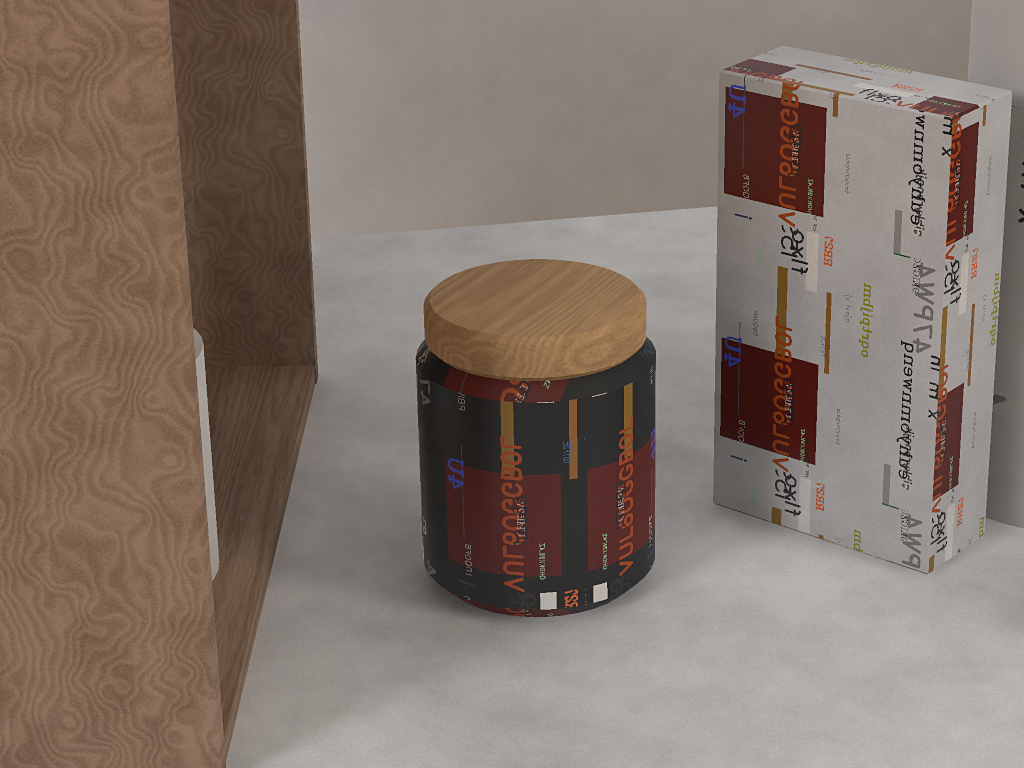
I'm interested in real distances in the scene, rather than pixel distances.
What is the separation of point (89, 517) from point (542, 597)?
172 millimetres

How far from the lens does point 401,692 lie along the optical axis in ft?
2.56

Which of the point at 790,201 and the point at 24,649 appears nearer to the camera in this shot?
the point at 24,649

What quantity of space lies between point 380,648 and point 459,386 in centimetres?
8.8

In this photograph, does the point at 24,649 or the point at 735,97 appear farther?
the point at 735,97

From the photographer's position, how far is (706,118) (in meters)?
1.40

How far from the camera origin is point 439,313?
2.630ft

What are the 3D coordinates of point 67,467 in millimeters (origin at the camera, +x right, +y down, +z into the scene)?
(-122, 23, 696)

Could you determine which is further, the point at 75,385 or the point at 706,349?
the point at 706,349

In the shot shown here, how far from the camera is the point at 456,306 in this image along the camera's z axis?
0.81m

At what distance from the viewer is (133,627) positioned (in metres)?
0.71

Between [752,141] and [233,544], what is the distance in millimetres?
221

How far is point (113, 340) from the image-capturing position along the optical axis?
0.68 m

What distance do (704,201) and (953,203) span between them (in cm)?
63.2

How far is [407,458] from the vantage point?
0.94 meters

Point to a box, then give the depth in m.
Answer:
(858, 301), 0.826 m

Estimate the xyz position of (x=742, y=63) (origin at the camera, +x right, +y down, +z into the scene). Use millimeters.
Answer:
(76, -106, 838)

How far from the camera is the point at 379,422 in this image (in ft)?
3.17
